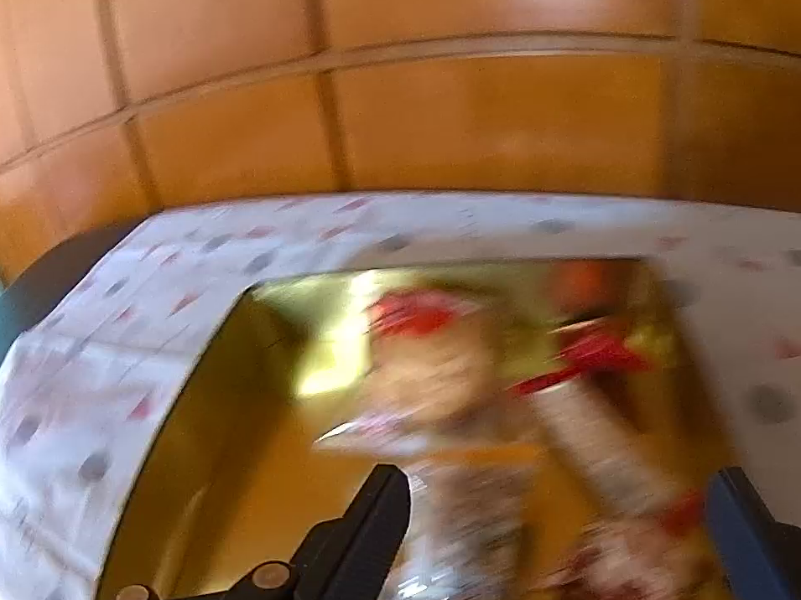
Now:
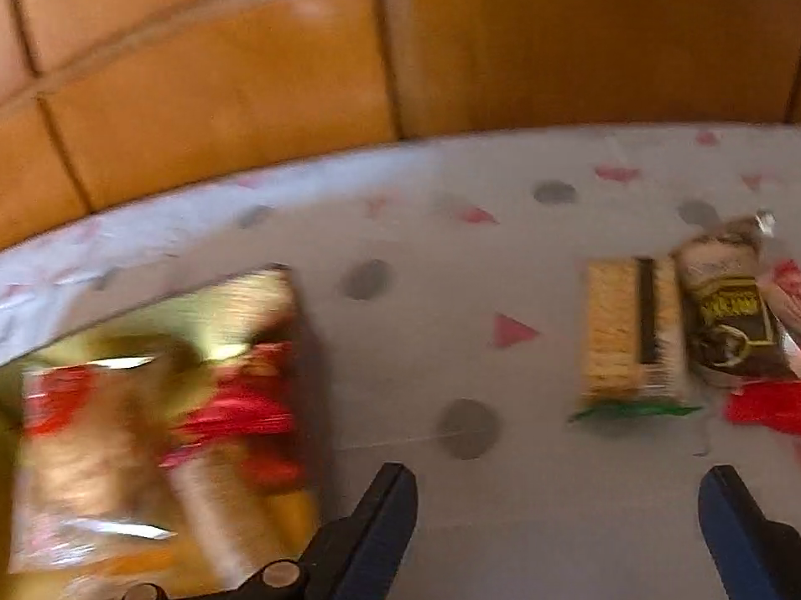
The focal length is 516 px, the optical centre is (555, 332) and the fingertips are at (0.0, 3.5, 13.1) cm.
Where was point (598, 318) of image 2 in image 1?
out of view
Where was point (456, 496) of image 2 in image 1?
[768, 447]
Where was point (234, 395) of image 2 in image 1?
[604, 343]
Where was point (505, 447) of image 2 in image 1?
[796, 421]
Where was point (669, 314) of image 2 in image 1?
out of view
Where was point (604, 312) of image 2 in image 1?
out of view
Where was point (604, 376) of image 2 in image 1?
out of view
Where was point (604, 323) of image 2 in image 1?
out of view
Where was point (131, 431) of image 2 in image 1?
[494, 351]
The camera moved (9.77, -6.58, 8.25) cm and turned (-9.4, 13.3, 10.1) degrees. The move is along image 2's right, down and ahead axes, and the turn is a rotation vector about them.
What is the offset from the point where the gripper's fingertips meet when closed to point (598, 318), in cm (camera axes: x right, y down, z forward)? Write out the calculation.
Same point in image 1: out of view, so can't triangulate
Depth by eye ≈ 25.2 cm
Right of the camera = (x - centre x) * depth / focal length = (598 - 555) * 25.2 / 516 = 2.1 cm
Down from the camera = (y - centre y) * depth / focal length = (318 - 332) * 25.2 / 516 = -0.7 cm
From the fingertips = (right, down, depth) - fingertips = (2.1, -0.7, 25.2) - (0.0, 3.5, 13.1) = (2.1, -4.2, 12.1) cm
Between the fingers? no
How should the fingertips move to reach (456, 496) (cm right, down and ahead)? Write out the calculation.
Same point in image 1: (768, 447)
Lens distortion: too large to triangulate
Depth by eye ≈ 20.4 cm
Right of the camera ≈ -4.1 cm
Down from the camera ≈ 6.8 cm
From the fingertips = (right, down, depth) - fingertips = (-4.1, 6.8, 20.4) - (0.0, 3.5, 13.1) = (-4.1, 3.3, 7.3) cm
Between the fingers? no
